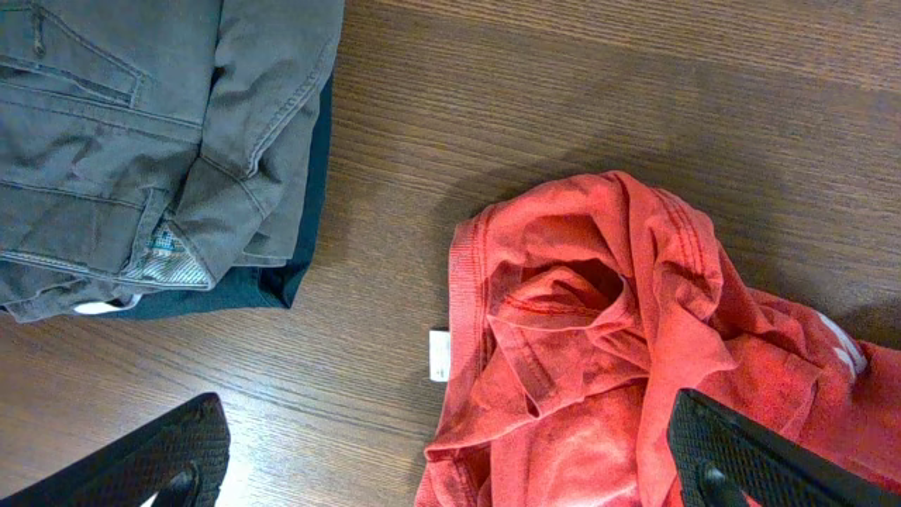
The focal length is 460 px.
Question: After exchanging the two side halves of this picture, would the left half contain the part of the red fabric at (608, 316)?
Answer: yes

Question: To reach the black garment at (251, 288) from the image centre, should the gripper move towards or away from the image's right edge?
Answer: away from

